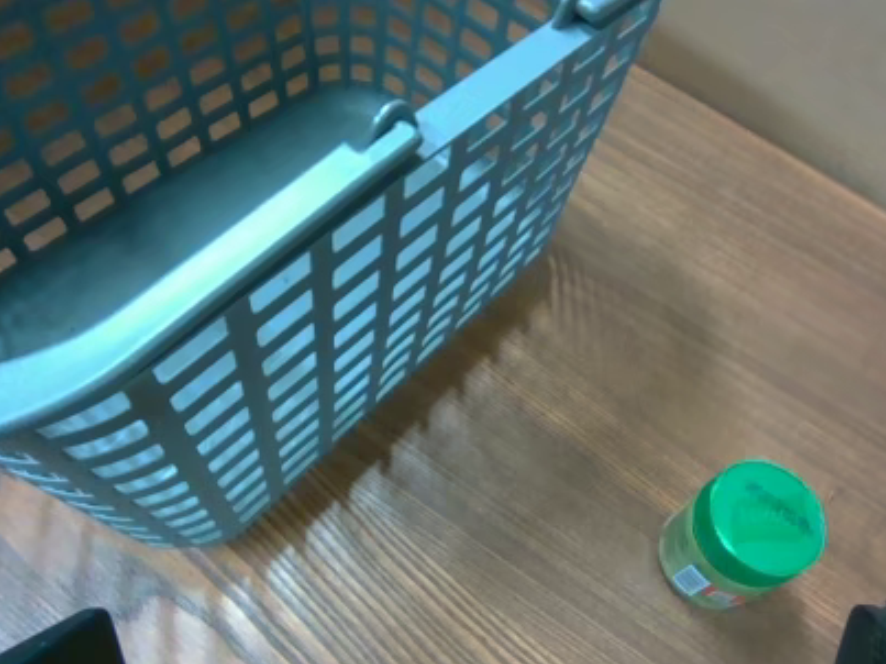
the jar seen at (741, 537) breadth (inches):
2.4
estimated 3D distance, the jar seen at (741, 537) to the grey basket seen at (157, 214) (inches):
17.4
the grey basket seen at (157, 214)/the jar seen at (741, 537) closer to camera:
jar
